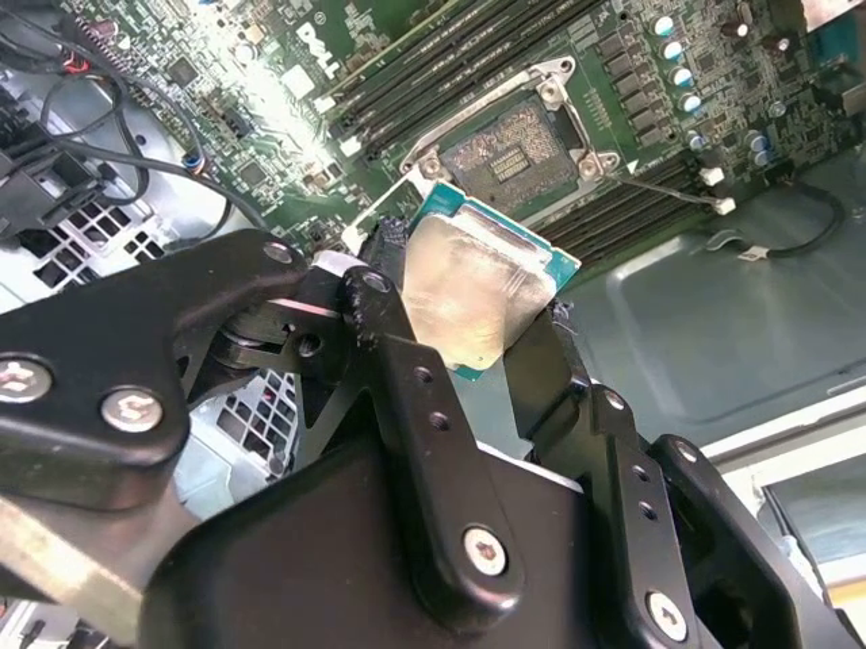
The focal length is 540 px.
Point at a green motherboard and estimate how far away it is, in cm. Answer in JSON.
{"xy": [320, 100], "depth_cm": 27.2}
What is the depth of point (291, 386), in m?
0.381
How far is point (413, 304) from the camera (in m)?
0.149
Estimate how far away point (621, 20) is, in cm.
25.0
